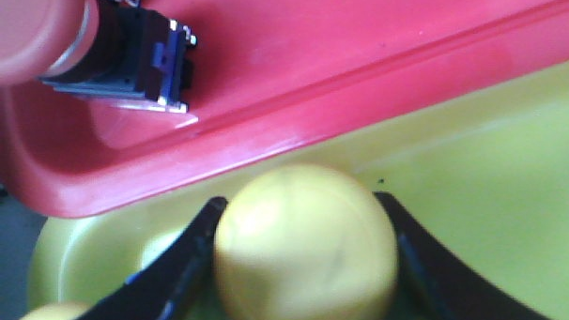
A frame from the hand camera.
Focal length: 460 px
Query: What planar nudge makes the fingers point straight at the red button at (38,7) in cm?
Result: Left 6.4 cm, up 5.4 cm.
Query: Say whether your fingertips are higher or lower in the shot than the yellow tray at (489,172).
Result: Lower.
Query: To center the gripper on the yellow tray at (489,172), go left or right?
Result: Right.
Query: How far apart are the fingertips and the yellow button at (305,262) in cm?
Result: About 2.9 cm.
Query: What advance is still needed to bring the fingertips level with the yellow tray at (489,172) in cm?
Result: About 4.9 cm.
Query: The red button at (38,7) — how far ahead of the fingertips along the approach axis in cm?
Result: About 1.3 cm.
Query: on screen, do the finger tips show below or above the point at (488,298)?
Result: Above.
